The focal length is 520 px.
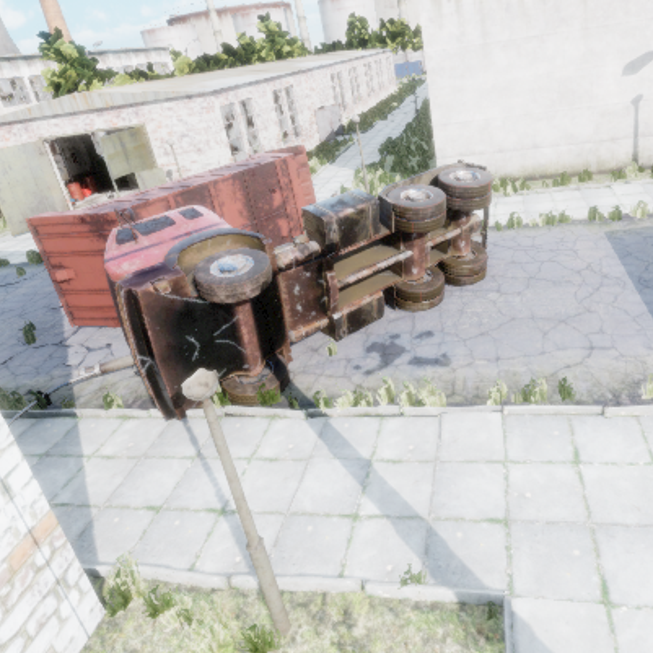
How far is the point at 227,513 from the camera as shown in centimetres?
812

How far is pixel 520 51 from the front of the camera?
665 inches

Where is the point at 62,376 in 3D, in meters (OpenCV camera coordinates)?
(-5.81, 1.01, 12.82)

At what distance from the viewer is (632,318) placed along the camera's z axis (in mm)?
9911

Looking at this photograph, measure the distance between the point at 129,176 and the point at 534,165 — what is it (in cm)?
2387

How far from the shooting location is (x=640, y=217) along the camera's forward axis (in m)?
14.1

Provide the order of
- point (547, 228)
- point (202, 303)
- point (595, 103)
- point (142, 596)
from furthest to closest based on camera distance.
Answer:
point (595, 103) → point (547, 228) → point (202, 303) → point (142, 596)

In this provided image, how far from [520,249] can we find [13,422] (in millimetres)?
12327

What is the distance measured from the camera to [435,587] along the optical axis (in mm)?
6219

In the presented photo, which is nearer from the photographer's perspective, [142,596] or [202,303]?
[142,596]

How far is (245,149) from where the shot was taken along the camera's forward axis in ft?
84.3

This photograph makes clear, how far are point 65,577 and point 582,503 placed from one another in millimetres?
6161

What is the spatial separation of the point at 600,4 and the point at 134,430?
61.4 feet

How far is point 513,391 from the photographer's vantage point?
8885 millimetres

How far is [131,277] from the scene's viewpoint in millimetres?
8962

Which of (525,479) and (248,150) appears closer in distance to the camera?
(525,479)

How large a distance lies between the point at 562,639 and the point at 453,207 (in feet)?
27.5

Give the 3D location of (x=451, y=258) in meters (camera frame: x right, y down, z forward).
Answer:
(3.16, -1.73, 12.64)

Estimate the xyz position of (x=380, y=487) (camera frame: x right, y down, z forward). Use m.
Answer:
(0.82, 2.25, 7.82)

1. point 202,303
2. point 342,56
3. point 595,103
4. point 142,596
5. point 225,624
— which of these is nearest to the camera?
point 225,624

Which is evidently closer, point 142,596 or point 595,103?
point 142,596

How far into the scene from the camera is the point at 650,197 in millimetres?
15231

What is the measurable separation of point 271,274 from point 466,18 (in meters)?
14.0
